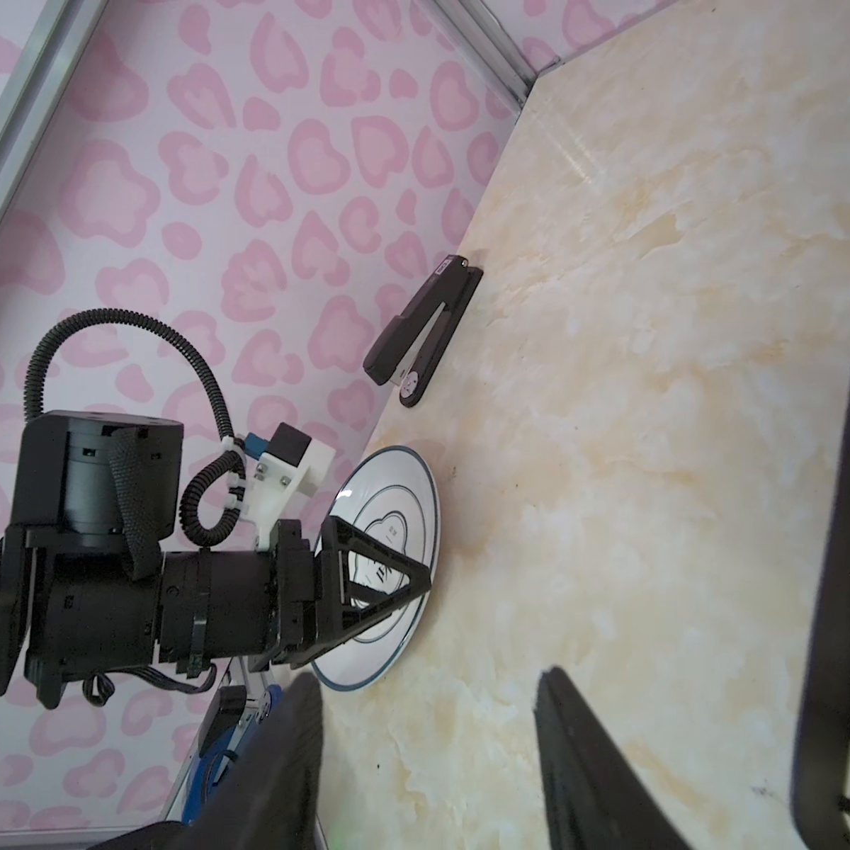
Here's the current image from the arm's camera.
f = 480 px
In the end effector's frame, what displacement reaches the dish rack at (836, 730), in inches? A rough figure will do.
5 inches to the right, 2 inches down and 1 inch forward.

L/R offset to the white plate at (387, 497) from the tips, in inches? A rough figure will do.
1 inch to the left.

What is the depth gap between the gripper fingertips and the white plate, along the approach direction only, in inches? A rough figure will do.
12 inches.

